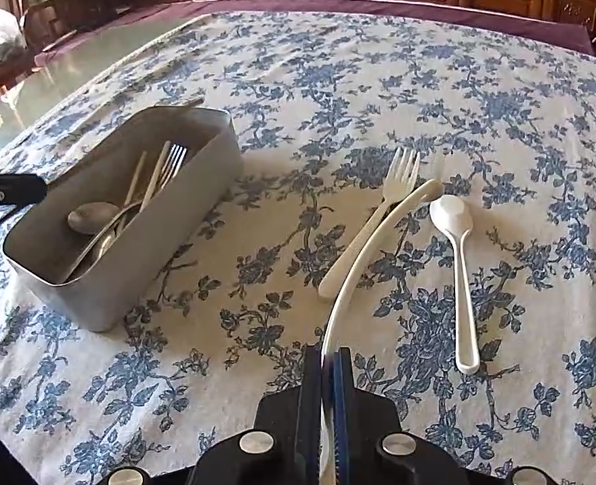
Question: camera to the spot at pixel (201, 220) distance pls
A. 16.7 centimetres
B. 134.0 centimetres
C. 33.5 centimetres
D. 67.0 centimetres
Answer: C

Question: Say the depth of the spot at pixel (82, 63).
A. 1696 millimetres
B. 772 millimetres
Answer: B

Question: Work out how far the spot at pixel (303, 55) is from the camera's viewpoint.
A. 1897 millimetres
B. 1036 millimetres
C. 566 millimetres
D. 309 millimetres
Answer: C

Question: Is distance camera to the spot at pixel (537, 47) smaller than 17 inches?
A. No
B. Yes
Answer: A

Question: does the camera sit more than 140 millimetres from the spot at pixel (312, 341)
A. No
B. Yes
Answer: B

